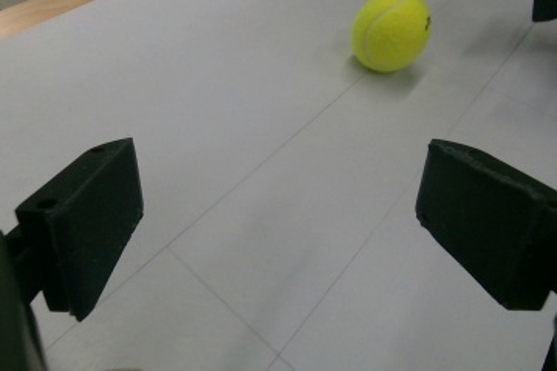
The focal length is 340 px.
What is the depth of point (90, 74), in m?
0.303
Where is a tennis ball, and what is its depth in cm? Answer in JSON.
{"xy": [392, 30], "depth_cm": 27.3}
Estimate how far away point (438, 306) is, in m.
0.195
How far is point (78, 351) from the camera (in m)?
0.173
